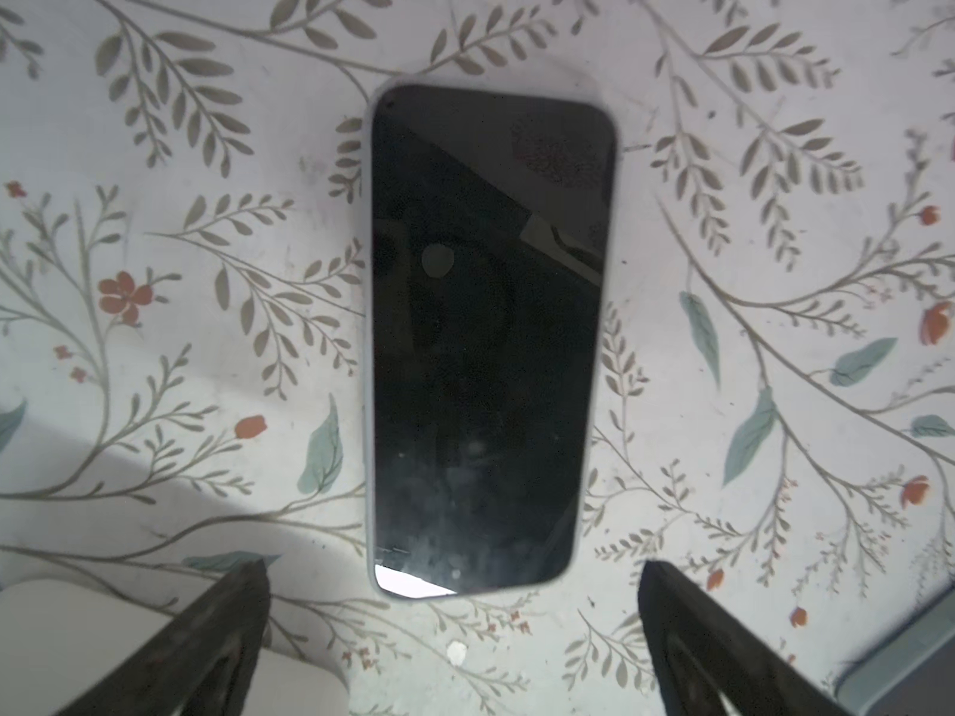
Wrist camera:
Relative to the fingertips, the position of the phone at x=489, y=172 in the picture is higher.
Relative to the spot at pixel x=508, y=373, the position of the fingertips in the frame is lower.
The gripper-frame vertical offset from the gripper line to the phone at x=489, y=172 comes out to 8 centimeters up.
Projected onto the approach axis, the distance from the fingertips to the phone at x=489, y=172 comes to 5 centimeters.
